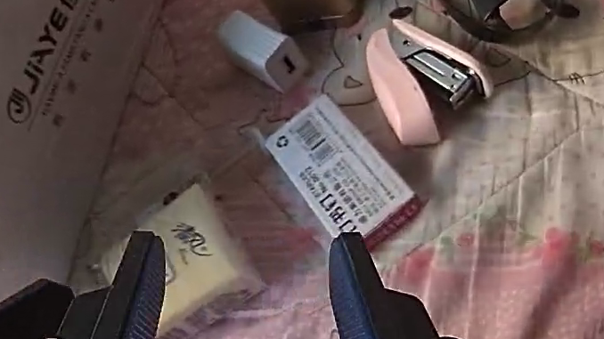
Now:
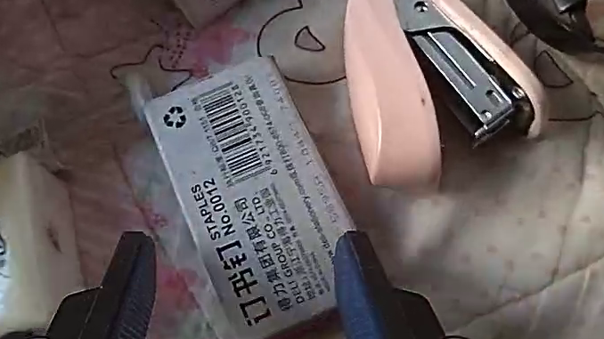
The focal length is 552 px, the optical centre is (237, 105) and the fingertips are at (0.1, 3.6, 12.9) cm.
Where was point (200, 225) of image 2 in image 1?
[310, 195]
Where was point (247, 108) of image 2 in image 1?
[320, 124]
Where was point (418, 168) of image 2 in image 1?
[422, 126]
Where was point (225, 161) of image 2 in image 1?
[314, 155]
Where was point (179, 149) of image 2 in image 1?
[288, 158]
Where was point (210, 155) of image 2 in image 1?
[305, 154]
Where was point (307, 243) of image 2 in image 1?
[369, 183]
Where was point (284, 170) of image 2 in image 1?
[348, 150]
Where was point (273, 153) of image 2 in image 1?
[340, 144]
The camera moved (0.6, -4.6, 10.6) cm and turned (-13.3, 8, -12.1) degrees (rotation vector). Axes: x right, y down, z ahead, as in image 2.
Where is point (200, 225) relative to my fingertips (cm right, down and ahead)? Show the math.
Match in image 1: (310, 195)
Lens distortion: small
With the camera's turn undone = (310, 195) rotated by (13.3, -8, 12.1) degrees = (226, 72)
Disparity in y = 72 - 225 = -153 px
Pixels from centre = 72 - 105 = -33 px
Depth = (focal length * move down - pixels from centre * move ahead) / disparity = (552 * (-4.6) - (-33) * 10.6) / (-153) = (-2539.2 - (-349.8)) / (-153) = -2189.4 / (-153) = 14.3 cm
Right of the camera = (x - centre x) * depth / focal length = (200 - 237) * 14.3 / 552 = -1.0 cm
Down from the camera = (y - centre y) * depth / focal length = (225 - 105) * 14.3 / 552 = 3.1 cm
Offset = (right, down, depth) - fingertips = (-1.0, 3.1, 14.3) - (0.1, 3.6, 12.9) = (-1.1, -0.5, 1.4) cm
Would the fingertips close on that exact spot? maybe
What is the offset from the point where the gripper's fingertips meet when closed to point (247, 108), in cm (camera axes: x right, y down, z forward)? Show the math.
Match in image 1: (320, 124)
Lens distortion: small
With the camera's turn undone = (320, 124) rotated by (13.3, -8, 12.1) degrees = (251, 5)
Disparity in y = 5 - 108 = -103 px
Pixels from centre = 5 - 105 = -100 px
Depth = (focal length * move down - pixels from centre * move ahead) / disparity = (552 * (-4.6) - (-100) * 10.6) / (-103) = (-2539.2 - (-1060)) / (-103) = -1479.2 / (-103) = 14.4 cm
Right of the camera = (x - centre x) * depth / focal length = (247 - 237) * 14.4 / 552 = 0.3 cm
Down from the camera = (y - centre y) * depth / focal length = (108 - 105) * 14.4 / 552 = 0.1 cm
Offset = (right, down, depth) - fingertips = (0.3, 0.1, 14.4) - (0.1, 3.6, 12.9) = (0.2, -3.5, 1.5) cm
Would the fingertips close on that exact spot? no
